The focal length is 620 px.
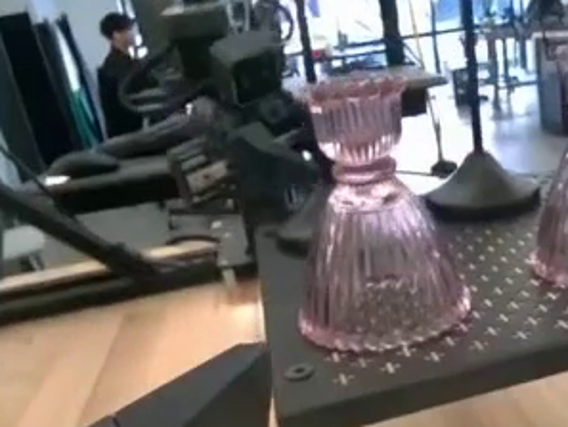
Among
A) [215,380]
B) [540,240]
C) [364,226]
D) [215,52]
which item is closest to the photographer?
[215,380]

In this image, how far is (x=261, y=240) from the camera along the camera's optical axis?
36.2 cm

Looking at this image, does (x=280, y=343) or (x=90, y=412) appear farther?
(x=90, y=412)

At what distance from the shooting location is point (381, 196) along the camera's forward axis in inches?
8.80

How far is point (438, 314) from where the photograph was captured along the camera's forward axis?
21.4 cm

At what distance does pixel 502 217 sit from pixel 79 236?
0.494m

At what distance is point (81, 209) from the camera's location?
117.6 centimetres

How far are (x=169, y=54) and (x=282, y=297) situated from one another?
36.5 centimetres

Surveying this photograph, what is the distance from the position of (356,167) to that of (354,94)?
0.026 metres

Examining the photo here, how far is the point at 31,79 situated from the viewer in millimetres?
4693

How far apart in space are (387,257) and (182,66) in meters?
0.403

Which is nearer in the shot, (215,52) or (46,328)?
(215,52)

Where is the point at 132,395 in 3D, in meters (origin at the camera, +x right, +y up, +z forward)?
(-0.115, -0.142, 0.506)

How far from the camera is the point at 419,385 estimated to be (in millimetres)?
192

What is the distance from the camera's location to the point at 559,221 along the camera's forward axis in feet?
0.766

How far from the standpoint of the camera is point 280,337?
23.8 centimetres

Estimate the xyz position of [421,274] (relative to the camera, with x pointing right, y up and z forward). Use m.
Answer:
(0.049, -0.022, 0.216)
